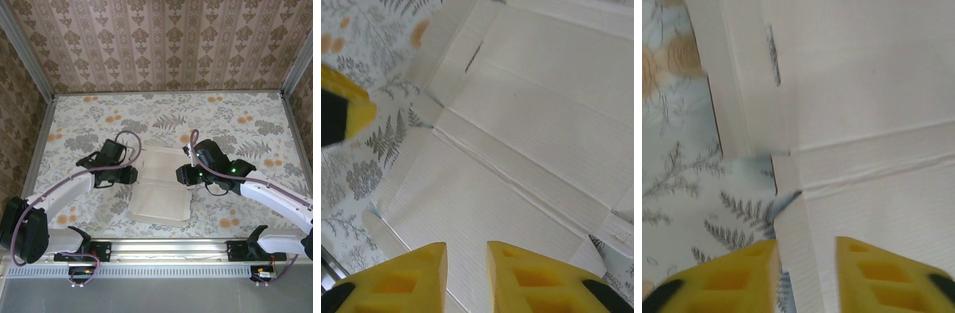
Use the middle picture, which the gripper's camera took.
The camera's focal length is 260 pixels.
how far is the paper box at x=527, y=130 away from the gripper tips 174 mm
